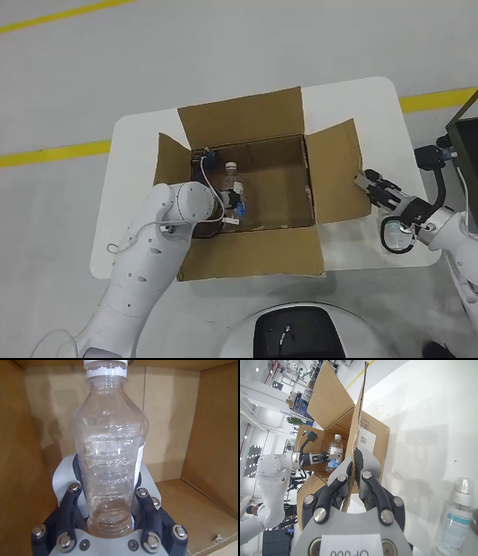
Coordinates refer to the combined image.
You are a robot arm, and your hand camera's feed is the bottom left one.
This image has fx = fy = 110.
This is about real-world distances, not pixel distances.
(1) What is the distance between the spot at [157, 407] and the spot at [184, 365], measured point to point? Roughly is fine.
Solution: Measured in 3D, the distance from the spot at [157, 407] to the spot at [184, 365] is 8 centimetres.
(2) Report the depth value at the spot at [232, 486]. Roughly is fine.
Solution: The estimated depth of the spot at [232, 486] from the camera is 21 centimetres.
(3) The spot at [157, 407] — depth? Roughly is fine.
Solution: The depth of the spot at [157, 407] is 22 centimetres.
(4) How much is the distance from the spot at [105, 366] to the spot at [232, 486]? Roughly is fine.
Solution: The spot at [232, 486] lies at a distance from the spot at [105, 366] of about 28 centimetres.
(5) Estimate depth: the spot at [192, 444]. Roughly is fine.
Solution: By my estimate, the spot at [192, 444] is 27 centimetres from the camera.
